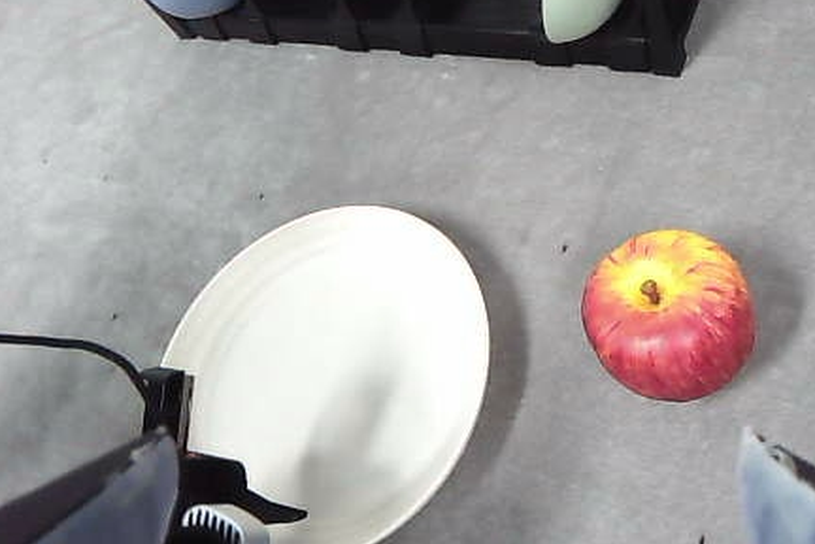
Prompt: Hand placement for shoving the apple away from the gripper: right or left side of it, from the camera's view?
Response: left

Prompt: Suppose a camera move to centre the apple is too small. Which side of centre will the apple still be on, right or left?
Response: right

